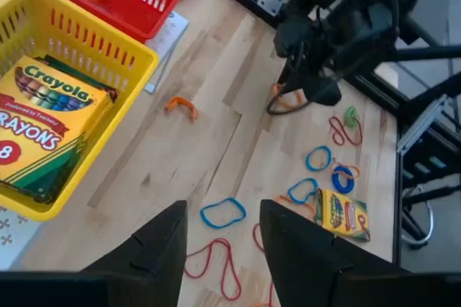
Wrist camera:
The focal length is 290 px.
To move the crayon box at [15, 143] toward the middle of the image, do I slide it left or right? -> right
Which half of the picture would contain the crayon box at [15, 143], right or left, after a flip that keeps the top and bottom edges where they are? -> right
